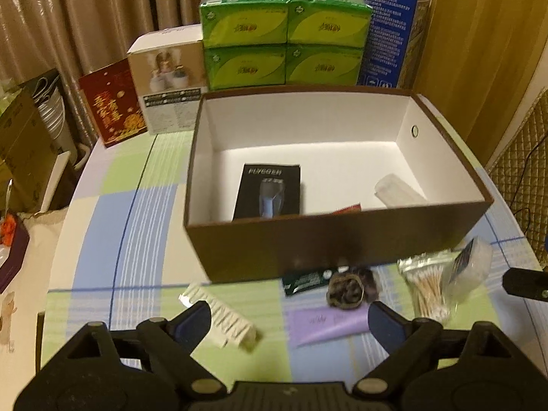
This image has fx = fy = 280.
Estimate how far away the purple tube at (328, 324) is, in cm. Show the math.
True size ≈ 3.8 cm
Edge pixels: (326, 306), (330, 339)
Apparent size = √((330 − 326)² + (339 − 306)²) = 33 px
Distance from the camera = focal length × true size / apparent size = 280 × 3.8 / 33 = 32.2 cm
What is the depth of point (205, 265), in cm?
29.7
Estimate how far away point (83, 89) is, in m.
0.345
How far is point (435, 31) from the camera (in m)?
0.484
